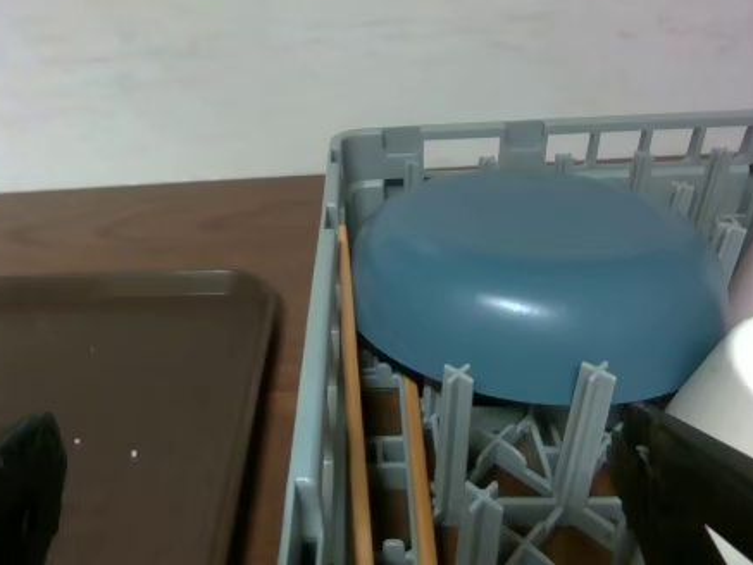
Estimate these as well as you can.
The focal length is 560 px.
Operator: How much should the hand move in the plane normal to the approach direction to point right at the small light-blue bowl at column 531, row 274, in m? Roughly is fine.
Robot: right 0.09 m and down 0.04 m
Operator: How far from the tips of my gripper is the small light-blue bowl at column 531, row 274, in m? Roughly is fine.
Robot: 0.17 m
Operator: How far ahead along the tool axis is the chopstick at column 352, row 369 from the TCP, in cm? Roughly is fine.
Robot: 14 cm
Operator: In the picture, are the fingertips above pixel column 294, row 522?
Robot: yes
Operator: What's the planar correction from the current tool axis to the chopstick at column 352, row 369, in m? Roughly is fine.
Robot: right 0.01 m and down 0.09 m
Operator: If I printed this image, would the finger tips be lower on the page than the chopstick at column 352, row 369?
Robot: yes
